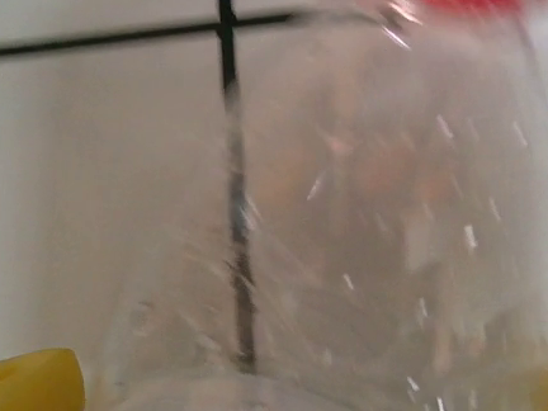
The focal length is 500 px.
depth from camera for the bottle
1) 74 mm
2) 108 mm
2) 108 mm

How far do the fingertips need to slide left or right to match up with the bottle? Roughly is fine.
right by 5 mm

